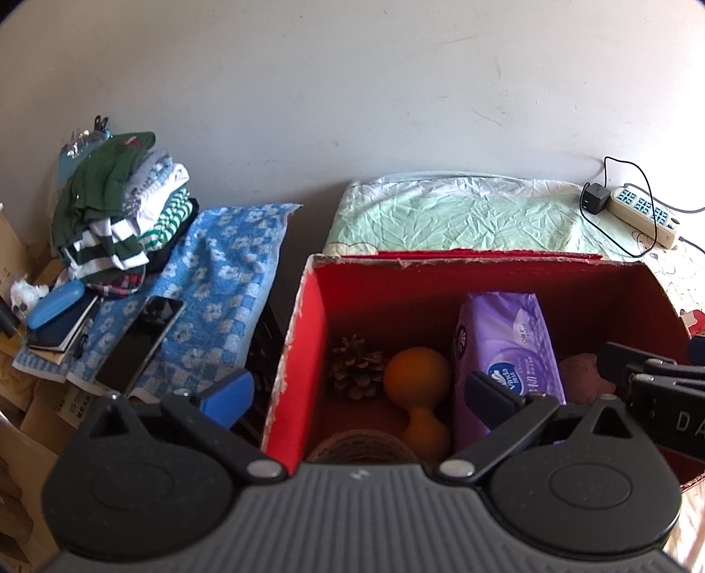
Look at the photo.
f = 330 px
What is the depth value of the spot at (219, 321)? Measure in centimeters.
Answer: 38.5 centimeters
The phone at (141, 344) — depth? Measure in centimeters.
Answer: 35.6 centimeters
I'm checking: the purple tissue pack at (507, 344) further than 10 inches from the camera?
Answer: Nope
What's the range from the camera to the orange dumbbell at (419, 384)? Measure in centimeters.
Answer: 24.1 centimeters
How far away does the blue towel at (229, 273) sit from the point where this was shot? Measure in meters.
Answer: 0.448 meters
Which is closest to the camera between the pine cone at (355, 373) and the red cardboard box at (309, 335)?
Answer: The red cardboard box
